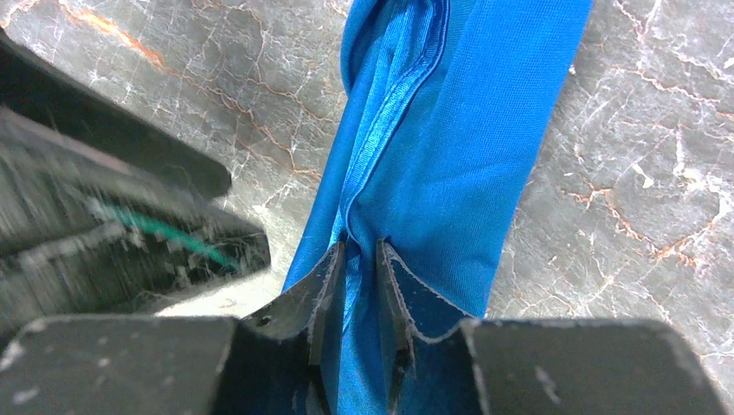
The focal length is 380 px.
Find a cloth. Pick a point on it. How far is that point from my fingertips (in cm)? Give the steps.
Where the fingertips would meet: pixel (361, 251), depth: about 15.0 cm
Cloth: pixel (454, 64), depth: about 13.1 cm
Forward = object depth - fingertip depth = 13.1 - 15.0 = -1.9 cm
Right of the fingertips: about 3.3 cm
Down from the fingertips: about -6.8 cm
Total distance = sqrt(forward^2 + right^2 + down^2) = sqrt((-1.9)^2 + 3.3^2 + (-6.8)^2) = 7.8 cm
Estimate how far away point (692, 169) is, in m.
0.125
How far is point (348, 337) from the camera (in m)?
0.149
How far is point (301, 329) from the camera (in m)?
0.067
